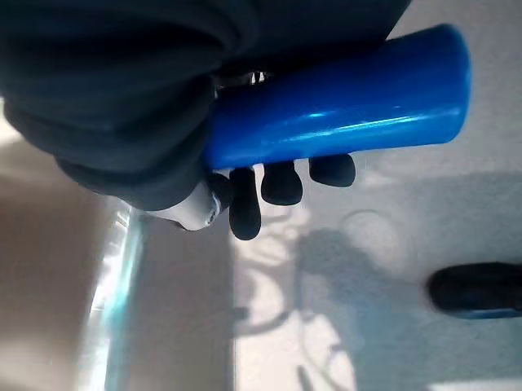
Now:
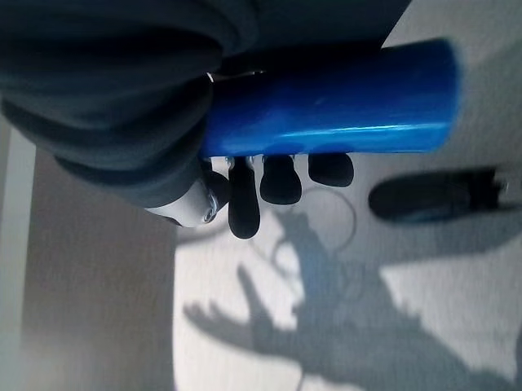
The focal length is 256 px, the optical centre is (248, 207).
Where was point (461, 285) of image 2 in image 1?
out of view
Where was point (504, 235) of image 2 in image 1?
out of view
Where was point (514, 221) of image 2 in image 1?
out of view
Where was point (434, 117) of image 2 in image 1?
on the gripper
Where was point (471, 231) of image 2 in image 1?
out of view
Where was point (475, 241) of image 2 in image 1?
out of view
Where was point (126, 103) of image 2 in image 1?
on the gripper
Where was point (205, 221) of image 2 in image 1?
on the gripper
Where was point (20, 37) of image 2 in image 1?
on the gripper
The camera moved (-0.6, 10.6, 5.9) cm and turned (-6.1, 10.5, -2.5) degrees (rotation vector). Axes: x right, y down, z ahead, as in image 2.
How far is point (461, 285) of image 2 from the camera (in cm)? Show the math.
Match in image 1: out of view, so can't triangulate
Depth by eye ~ 35.5 cm
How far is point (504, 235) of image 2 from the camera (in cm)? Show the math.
Match in image 1: out of view, so can't triangulate
Depth by eye ~ 35.0 cm
